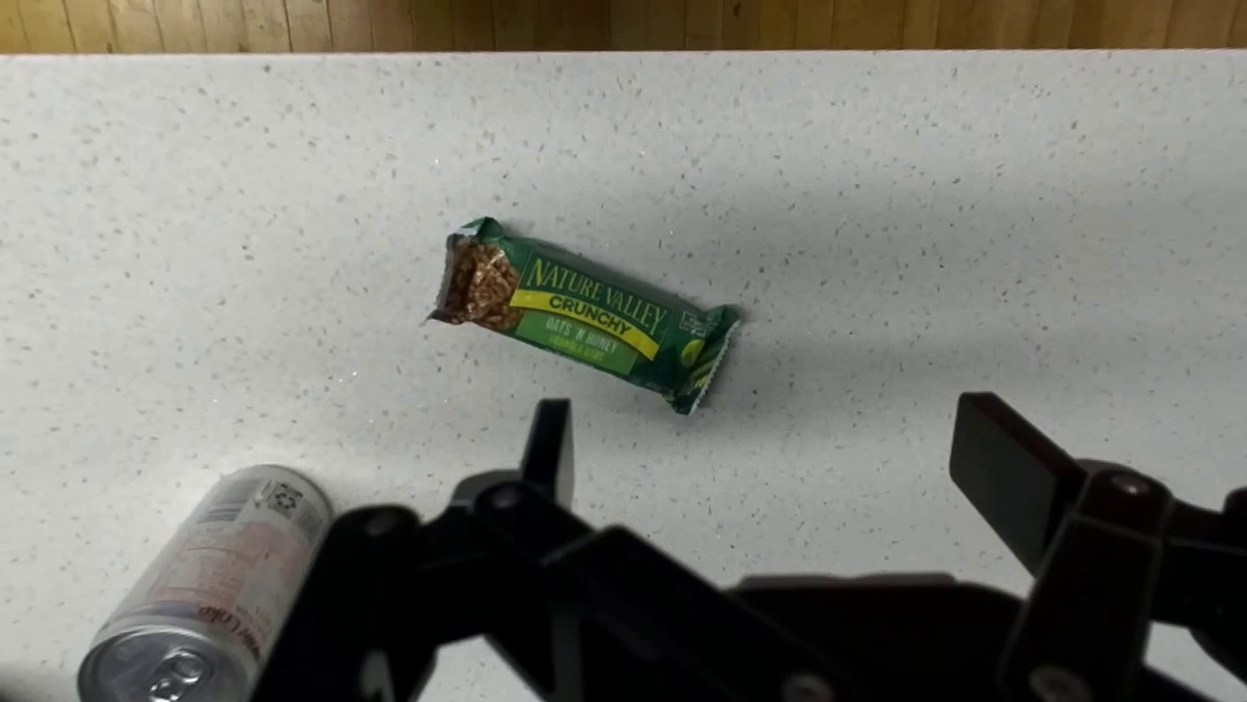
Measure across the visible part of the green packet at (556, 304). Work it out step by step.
True size ≈ 12.8 cm
Opposite edges: (447, 264), (717, 364)
Size in the image = √((717 − 447)² + (364 − 264)²) = 288 px
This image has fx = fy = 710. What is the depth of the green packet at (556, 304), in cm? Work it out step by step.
Depth = focal length × true size ÷ size in the image = 710 × 12.8 ÷ 288 = 31.6 cm
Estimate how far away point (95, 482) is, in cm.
32.2
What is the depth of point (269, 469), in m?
0.324
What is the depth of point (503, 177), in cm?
29.9
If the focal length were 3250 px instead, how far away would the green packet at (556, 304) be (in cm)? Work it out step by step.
Depth = focal length × true size ÷ size in the image = 3250 × 12.8 ÷ 288 = 144.4 cm
